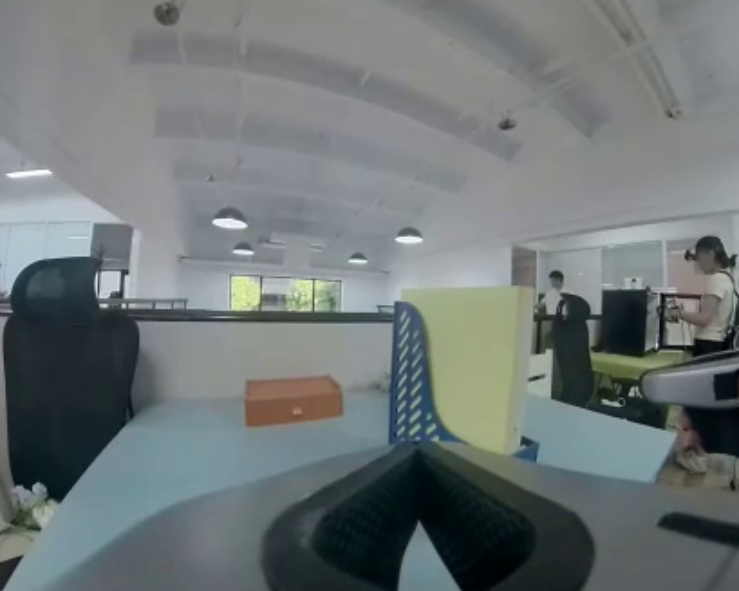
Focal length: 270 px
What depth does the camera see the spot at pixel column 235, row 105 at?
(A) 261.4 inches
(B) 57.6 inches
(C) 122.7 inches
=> (C) 122.7 inches
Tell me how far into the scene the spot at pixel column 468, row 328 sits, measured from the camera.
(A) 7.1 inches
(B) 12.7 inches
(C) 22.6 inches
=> (B) 12.7 inches
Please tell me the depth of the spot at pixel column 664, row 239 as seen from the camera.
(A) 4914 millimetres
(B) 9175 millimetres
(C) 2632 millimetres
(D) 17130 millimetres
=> (C) 2632 millimetres
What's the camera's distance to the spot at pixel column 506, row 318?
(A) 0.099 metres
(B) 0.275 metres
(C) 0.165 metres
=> (B) 0.275 metres
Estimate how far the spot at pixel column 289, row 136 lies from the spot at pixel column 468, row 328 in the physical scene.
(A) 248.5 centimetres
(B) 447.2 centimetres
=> (B) 447.2 centimetres
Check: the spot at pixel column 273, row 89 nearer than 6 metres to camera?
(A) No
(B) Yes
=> (B) Yes
